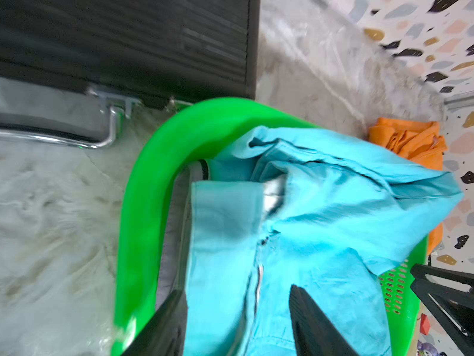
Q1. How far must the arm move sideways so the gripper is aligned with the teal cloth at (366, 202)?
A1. About 0.118 m to the right, I think.

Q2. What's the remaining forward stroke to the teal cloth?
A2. The teal cloth is 0.096 m ahead.

